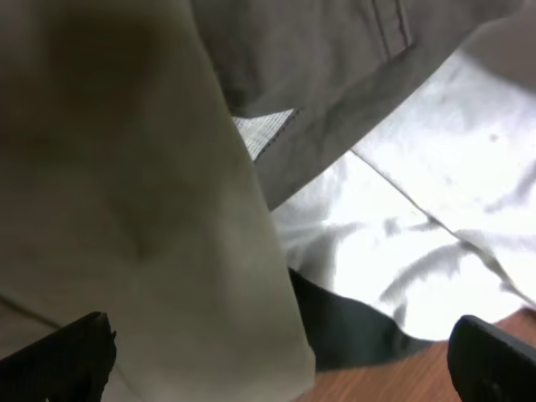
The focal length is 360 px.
Query: how far forward along the gripper's axis is the fabric @ (x=59, y=61) relative to the finger tips
Result: 33 mm
Query: The fabric @ (x=59, y=61) is the target. How far do I shift sideways and vertically to align?
[A] 61 mm to the left, then 65 mm down
[B] 61 mm to the right, then 65 mm down
[C] 61 mm to the left, then 65 mm up
[D] 61 mm to the right, then 65 mm up
Result: [C]
